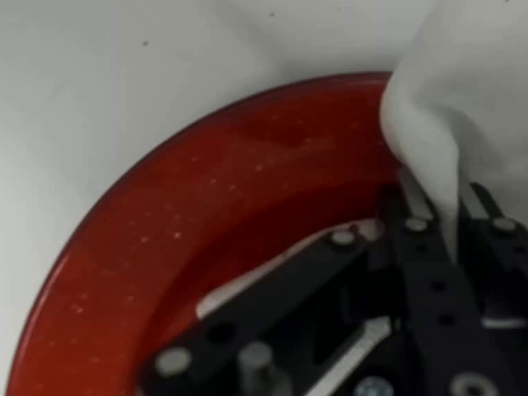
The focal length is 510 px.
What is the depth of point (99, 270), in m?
0.168
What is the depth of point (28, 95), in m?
0.190
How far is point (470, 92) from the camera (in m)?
0.165
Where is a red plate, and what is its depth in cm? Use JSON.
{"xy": [272, 172], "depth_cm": 17.7}
